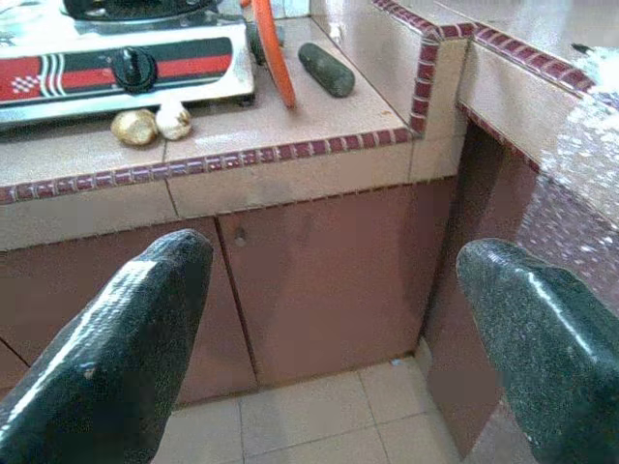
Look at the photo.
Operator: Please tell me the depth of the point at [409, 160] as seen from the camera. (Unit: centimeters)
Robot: Close to 48.3 cm.
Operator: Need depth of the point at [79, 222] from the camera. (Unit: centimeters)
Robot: Around 43.2 cm.
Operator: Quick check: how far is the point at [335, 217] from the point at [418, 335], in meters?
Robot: It's about 0.457 m.
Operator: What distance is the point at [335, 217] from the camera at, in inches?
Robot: The depth is 22.6 in.
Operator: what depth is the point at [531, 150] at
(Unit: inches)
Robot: Around 13.1 in.
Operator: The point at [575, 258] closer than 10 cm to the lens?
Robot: No.
